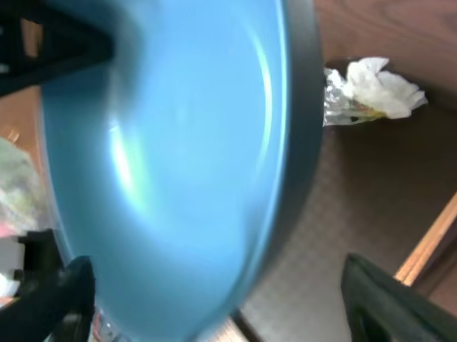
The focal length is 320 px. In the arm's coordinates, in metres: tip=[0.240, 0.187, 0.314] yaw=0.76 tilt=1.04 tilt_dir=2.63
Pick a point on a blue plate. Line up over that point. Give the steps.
Blue plate: at (182, 124)
Spot straight below the gripper: (356, 332)
Offset right in the image ≈ -0.033 m
Offset up in the image ≈ 0.085 m
Image right, in the arm's axes = (cos(yaw), sin(yaw)) = (cos(0.76), sin(0.76)) = (0.725, 0.689)
Image up, in the arm's axes = (-sin(yaw), cos(yaw)) = (-0.689, 0.725)
Move = offset right · image right + offset up · image up = -0.033 · (0.725, 0.689) + 0.085 · (-0.689, 0.725) = (-0.082, 0.039) m
Target = tip + move = (0.240, 0.187) + (-0.082, 0.039) = (0.158, 0.226) m
Length of the move = √((-0.082)² + 0.039²) = 0.091 m
Lined up before the move (within 0.02 m)? 0.091 ≥ 0.02, so no
